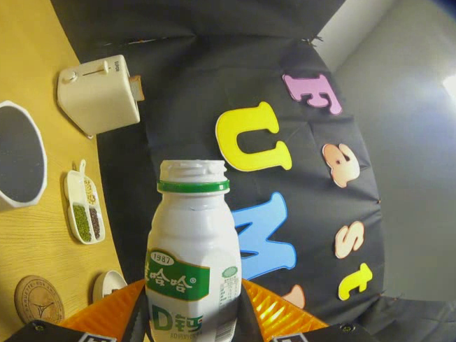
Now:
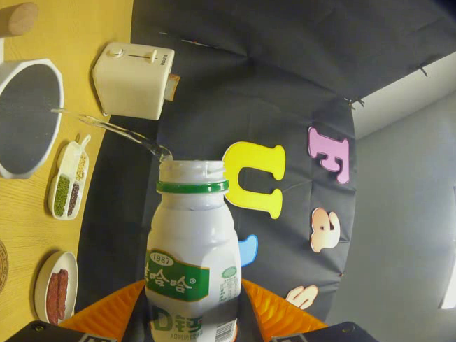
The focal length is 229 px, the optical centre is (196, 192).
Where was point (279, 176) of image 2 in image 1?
[275, 129]
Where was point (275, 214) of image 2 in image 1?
[287, 165]
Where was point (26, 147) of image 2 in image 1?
[25, 181]
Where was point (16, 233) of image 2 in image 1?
[56, 268]
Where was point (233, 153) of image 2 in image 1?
[223, 125]
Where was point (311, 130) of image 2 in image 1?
[286, 77]
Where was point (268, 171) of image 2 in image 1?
[263, 128]
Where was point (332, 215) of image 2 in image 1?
[342, 147]
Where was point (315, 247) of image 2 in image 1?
[340, 183]
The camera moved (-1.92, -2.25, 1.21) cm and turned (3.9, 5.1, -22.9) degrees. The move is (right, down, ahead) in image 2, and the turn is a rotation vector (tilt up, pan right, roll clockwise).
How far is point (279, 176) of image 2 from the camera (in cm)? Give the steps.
Match in image 1: (275, 129)
Lens distortion: too large to triangulate
Depth by eye ≈ 112.5 cm
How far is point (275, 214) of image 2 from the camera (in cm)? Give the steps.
Match in image 1: (287, 165)
Lens distortion: too large to triangulate
Depth by eye ≈ 105.2 cm
